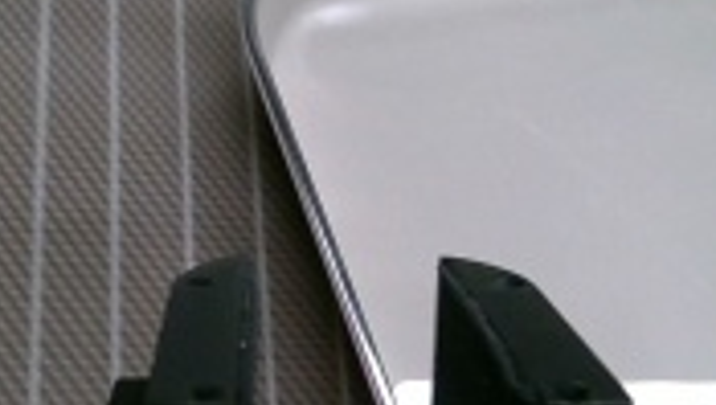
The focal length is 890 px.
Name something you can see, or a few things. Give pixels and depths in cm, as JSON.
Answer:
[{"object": "mat", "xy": [59, 100], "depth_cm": 15.6}, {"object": "tray", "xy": [673, 161], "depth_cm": 19.8}]

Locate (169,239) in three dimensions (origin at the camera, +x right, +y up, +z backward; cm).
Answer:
(-3.3, -0.6, -15.1)

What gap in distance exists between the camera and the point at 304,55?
0.179 meters

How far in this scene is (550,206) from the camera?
0.181 metres

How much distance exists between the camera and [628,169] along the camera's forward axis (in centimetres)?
19.3

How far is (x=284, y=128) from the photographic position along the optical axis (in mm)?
155

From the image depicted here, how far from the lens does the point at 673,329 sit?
0.581 feet

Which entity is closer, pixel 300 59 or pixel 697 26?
pixel 300 59

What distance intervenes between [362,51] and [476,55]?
0.026m

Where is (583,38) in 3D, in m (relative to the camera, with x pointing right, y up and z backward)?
(0.049, 0.036, -0.206)

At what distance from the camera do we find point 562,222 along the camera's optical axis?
7.10 inches

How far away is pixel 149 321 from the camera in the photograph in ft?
0.469

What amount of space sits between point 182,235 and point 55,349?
0.097 ft

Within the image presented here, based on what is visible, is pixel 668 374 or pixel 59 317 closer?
pixel 59 317

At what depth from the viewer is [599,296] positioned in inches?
6.88

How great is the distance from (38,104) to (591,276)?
0.356ft

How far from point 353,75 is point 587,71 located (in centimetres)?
5.5

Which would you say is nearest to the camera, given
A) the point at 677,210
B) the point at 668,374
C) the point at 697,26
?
the point at 668,374
